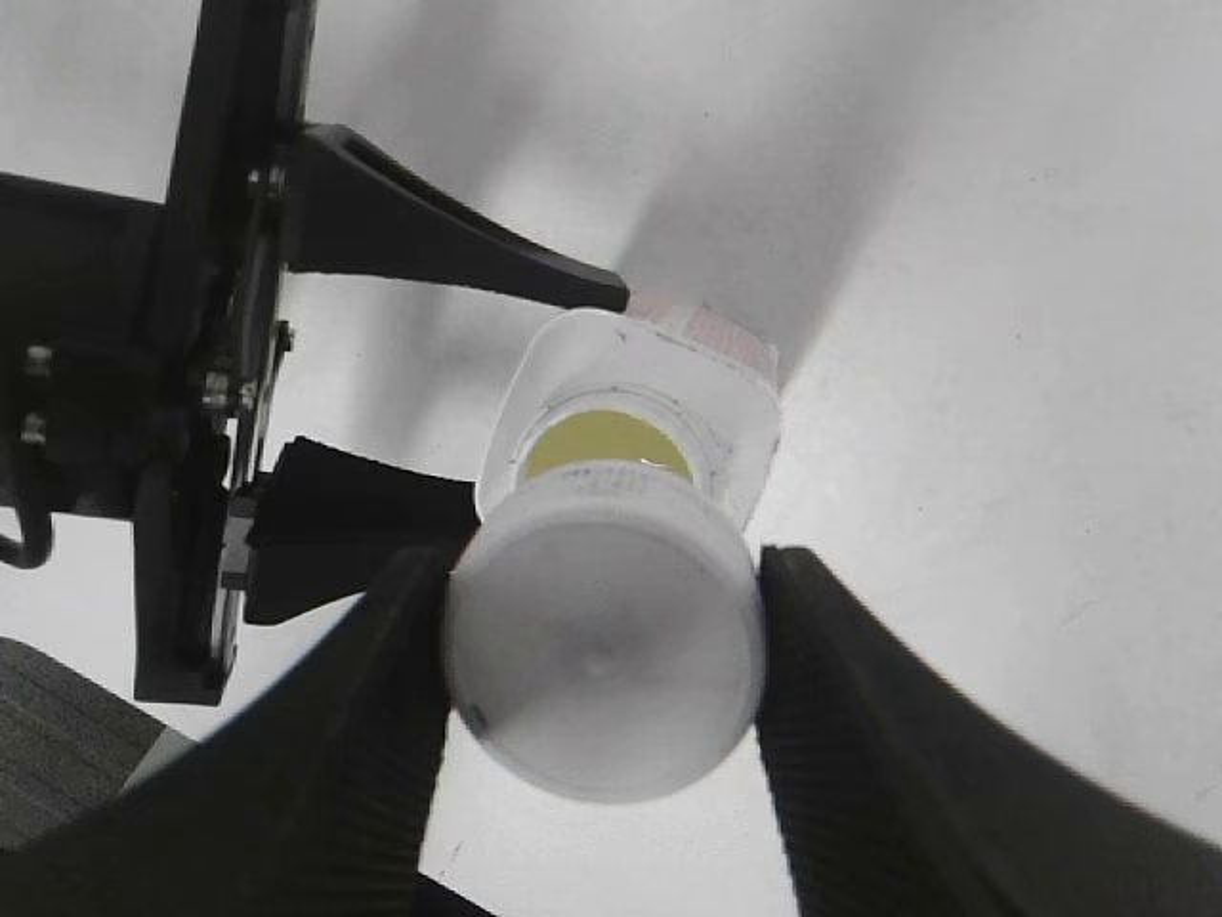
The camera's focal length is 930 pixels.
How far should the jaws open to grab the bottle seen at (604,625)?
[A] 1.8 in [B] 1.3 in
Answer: B
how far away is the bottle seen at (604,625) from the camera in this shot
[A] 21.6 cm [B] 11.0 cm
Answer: B
